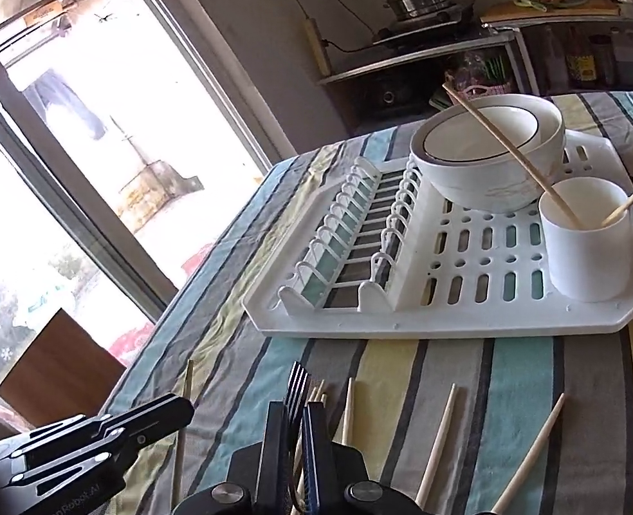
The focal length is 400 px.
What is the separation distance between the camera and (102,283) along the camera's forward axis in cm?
102.3

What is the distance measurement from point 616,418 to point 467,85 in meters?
1.217

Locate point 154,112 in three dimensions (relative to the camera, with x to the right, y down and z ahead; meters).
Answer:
(-1.207, -1.153, 2.730)

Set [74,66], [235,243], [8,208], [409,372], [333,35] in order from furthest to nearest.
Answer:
[74,66], [333,35], [8,208], [235,243], [409,372]

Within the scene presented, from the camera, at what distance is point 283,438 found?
0.304 ft

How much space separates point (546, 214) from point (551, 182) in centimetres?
9.5

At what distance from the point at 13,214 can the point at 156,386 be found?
2.659ft

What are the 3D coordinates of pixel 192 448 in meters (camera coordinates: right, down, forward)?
(-0.108, 0.164, 0.305)

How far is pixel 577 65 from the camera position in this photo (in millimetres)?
1079

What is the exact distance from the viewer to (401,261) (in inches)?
13.50

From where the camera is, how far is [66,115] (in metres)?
2.160

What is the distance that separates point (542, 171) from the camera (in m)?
0.285

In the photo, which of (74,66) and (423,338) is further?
(74,66)

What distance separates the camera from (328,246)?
396mm

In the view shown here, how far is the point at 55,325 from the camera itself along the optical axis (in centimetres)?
82.1

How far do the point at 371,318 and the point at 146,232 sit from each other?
11.632 ft

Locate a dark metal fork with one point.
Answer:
[297,392]

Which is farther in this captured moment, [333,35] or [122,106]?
[122,106]
